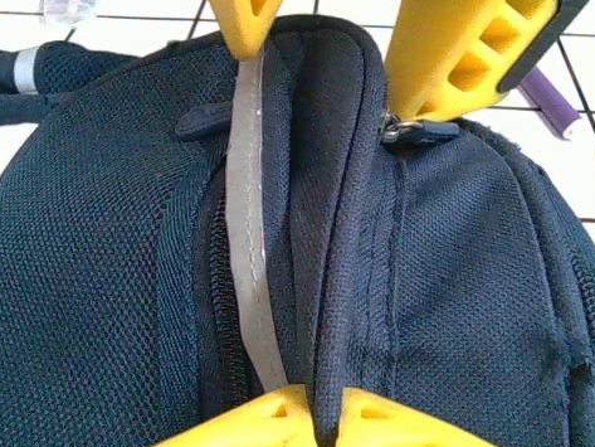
Say the depth of the point at (x=193, y=184).
Answer:
14.0 cm
Which of the two, the zipper slider at (x=411, y=130) or the point at (x=346, y=199), is further from the camera?
Answer:
the zipper slider at (x=411, y=130)
Tell me the distance from the camera to the point at (x=32, y=40).
Answer:
41.1 cm
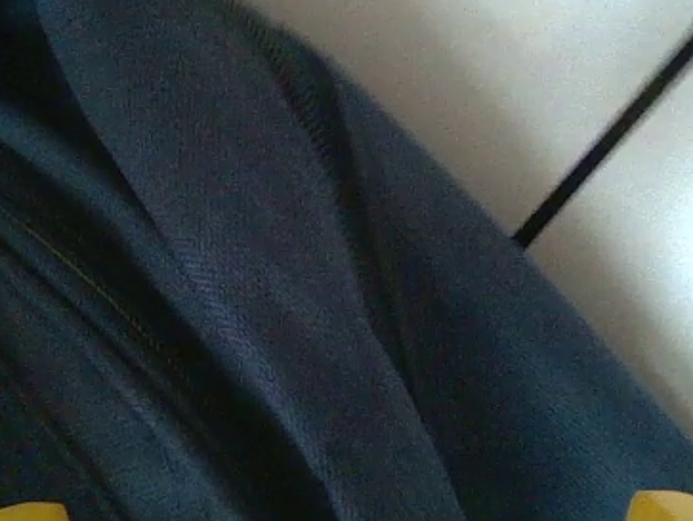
Say the depth of the point at (x=20, y=208).
Answer:
15.0 cm
Which of the two, the point at (x=348, y=58) or the point at (x=646, y=65), is further from the camera?
Answer:
the point at (x=348, y=58)
Tell me the distance from the camera to the point at (x=247, y=52).
Answer:
13.9 cm
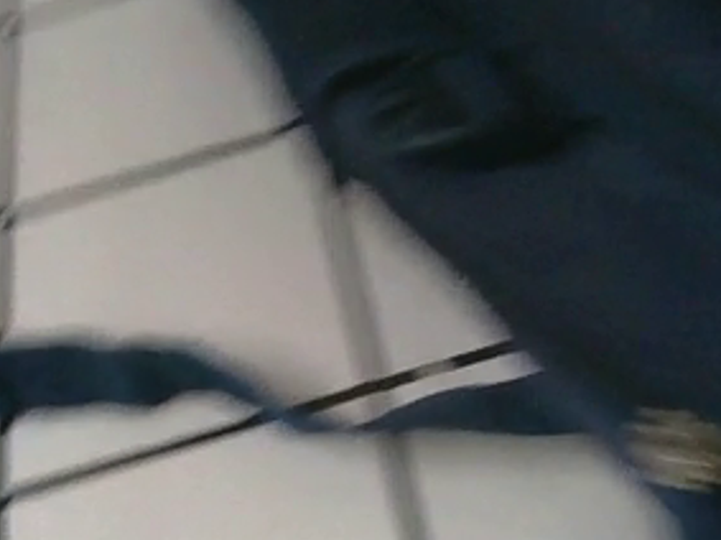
Say the depth of the point at (x=118, y=444).
Answer:
25.6 cm
Which of the two, the point at (x=24, y=39) or the loose strap at (x=85, y=378), is further from the camera?
Answer:
the point at (x=24, y=39)
Tell me the distance from the camera to the point at (x=513, y=515).
Answer:
22.0 cm
